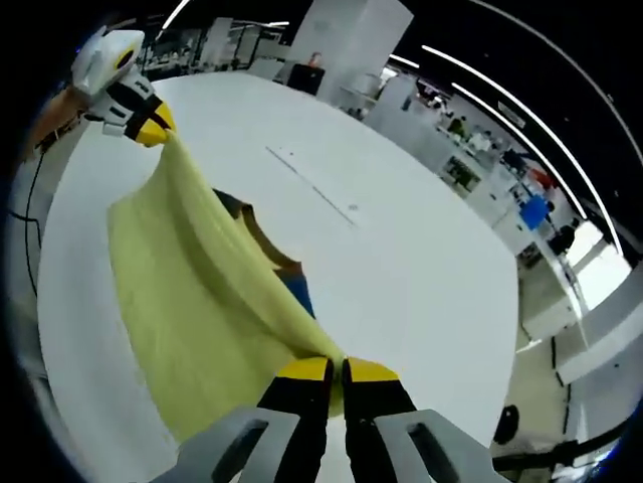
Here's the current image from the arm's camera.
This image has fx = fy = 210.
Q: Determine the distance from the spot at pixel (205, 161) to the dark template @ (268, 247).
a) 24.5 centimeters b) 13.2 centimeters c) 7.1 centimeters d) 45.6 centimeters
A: a
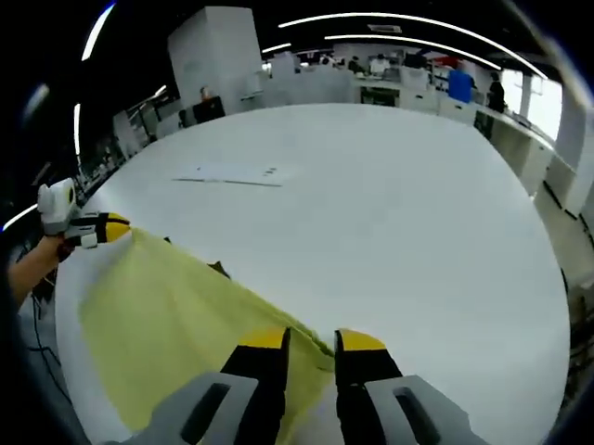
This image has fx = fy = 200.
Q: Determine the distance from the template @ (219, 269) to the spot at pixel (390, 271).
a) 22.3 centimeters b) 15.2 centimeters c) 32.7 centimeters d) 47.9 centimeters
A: b
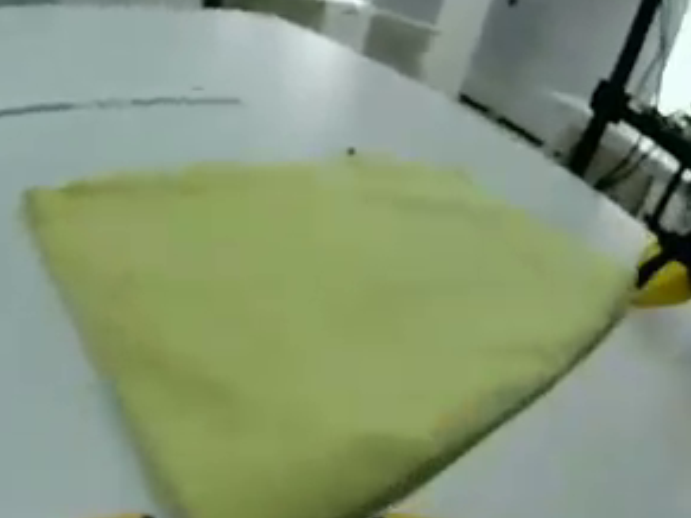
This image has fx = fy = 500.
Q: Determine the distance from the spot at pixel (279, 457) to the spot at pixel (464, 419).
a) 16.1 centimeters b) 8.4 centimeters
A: b
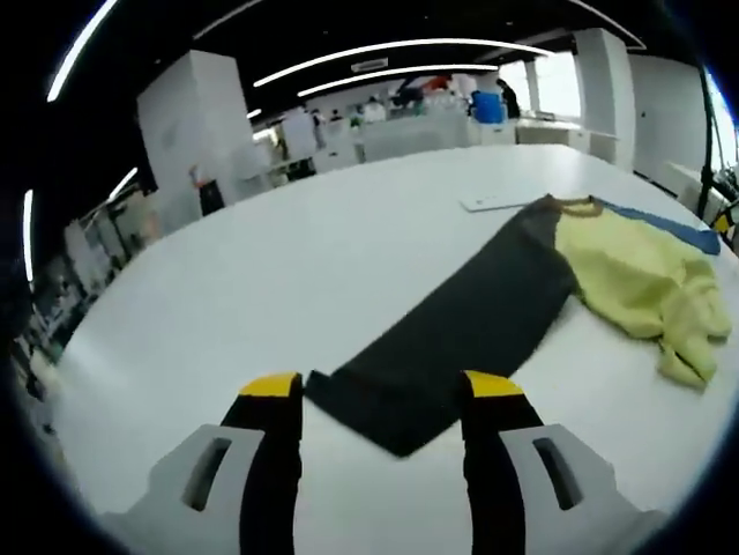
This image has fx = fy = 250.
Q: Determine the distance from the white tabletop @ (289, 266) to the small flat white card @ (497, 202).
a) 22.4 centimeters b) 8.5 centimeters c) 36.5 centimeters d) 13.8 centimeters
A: c
